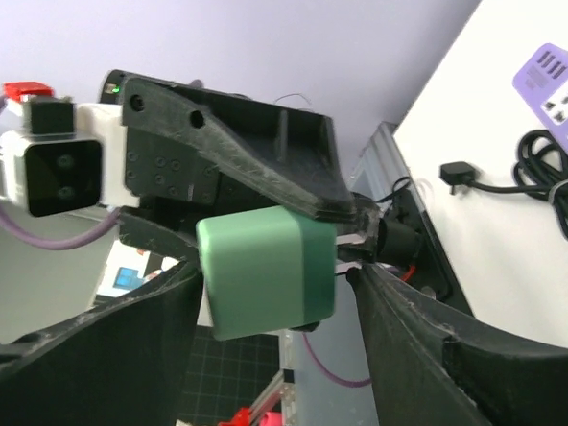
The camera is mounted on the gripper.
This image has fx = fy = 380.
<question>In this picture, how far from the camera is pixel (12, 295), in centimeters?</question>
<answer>In this image, the depth of pixel (12, 295) is roughly 242.3 cm.</answer>
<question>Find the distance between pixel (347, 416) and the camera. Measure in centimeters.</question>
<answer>Looking through the camera, pixel (347, 416) is about 58.7 cm away.</answer>
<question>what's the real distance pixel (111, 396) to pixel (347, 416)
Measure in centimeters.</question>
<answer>In the real scene, pixel (111, 396) and pixel (347, 416) are separated by 60.6 cm, point to point.</answer>
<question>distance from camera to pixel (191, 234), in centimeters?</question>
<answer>Pixel (191, 234) appears at a camera distance of 19.1 cm.</answer>
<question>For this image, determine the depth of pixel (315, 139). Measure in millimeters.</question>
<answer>From the viewpoint of this photo, pixel (315, 139) is 185 mm away.</answer>
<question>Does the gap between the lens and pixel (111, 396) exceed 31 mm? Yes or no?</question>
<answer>Yes.</answer>
